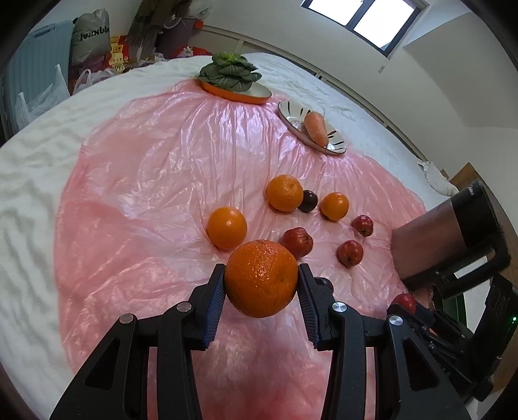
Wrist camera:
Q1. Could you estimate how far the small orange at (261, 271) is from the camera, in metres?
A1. 0.096 metres from the camera.

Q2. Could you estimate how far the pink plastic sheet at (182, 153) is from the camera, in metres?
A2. 0.200 metres from the camera.

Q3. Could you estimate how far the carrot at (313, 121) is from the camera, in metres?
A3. 0.388 metres from the camera.

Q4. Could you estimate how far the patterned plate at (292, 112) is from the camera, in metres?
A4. 0.456 metres from the camera.

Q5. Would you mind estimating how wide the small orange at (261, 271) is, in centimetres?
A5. 3.9 centimetres

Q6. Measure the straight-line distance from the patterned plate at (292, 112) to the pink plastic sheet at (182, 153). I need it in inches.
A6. I get 14.4 inches.

